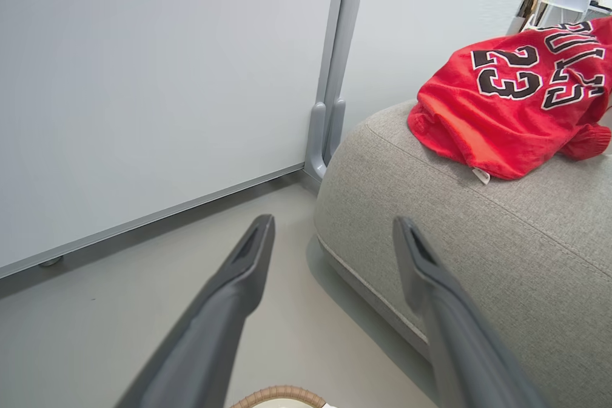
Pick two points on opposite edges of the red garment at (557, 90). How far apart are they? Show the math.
Real size ≈ 17.0 cm
Opposite edges: (539, 29), (577, 159)
Size in the image = √((577 − 539)² + (159 − 29)²) = 135 px
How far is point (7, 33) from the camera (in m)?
0.29
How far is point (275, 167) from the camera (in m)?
0.72
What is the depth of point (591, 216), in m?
0.30
